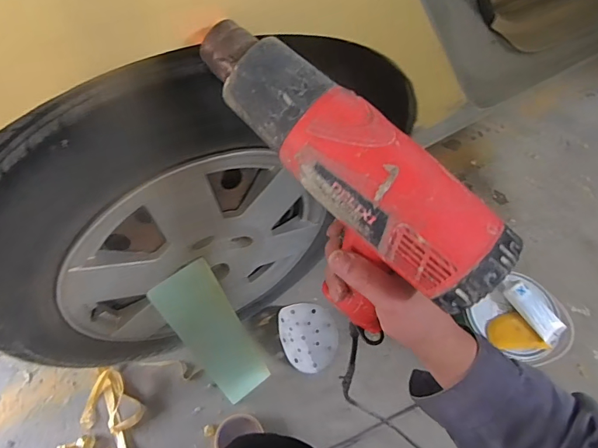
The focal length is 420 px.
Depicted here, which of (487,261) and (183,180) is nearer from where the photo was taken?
(487,261)

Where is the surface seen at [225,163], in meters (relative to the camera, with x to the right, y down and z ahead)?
(-0.087, -0.072, 0.500)

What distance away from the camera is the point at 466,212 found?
25.8 cm

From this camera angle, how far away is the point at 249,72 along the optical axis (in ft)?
0.884

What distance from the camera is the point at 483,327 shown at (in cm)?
71.7

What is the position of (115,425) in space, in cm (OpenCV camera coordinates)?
(-34.9, 38.4, 80.6)

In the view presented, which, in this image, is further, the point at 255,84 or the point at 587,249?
the point at 587,249

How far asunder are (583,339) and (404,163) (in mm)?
850

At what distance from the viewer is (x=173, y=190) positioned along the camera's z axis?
49.3cm

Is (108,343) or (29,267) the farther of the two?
(108,343)

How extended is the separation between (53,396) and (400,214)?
0.875 meters

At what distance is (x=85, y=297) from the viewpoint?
0.564 metres

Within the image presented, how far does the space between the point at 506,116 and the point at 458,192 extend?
1.021 meters

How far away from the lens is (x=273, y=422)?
80.6 centimetres

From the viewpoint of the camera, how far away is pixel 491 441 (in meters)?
0.373

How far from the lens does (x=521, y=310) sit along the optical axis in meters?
0.719

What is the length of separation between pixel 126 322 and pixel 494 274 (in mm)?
596

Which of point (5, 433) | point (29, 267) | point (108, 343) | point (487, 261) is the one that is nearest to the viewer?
point (487, 261)

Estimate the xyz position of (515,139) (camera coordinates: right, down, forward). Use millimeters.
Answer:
(568, -221, 1111)

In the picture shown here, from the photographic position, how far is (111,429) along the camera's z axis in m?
0.803

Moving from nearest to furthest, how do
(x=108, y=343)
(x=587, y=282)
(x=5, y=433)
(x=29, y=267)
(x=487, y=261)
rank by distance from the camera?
1. (x=487, y=261)
2. (x=29, y=267)
3. (x=108, y=343)
4. (x=5, y=433)
5. (x=587, y=282)

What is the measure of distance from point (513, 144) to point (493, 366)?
0.909 meters

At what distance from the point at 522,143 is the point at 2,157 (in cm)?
112.4
